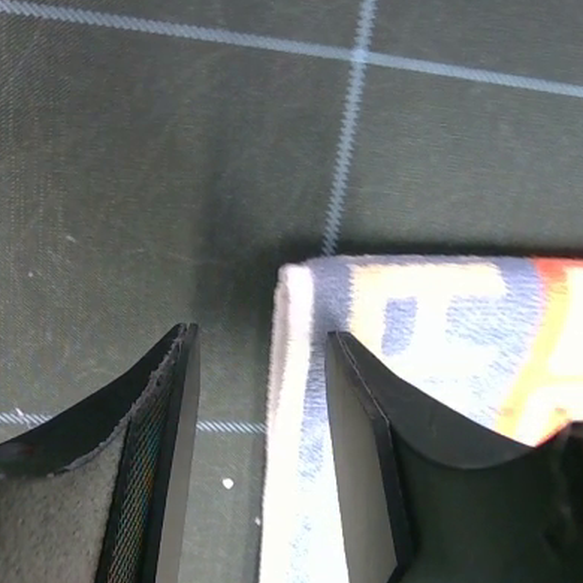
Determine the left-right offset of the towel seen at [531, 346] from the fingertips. Right by 0.077 meters.
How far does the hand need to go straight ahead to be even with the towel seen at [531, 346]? 0.008 meters.
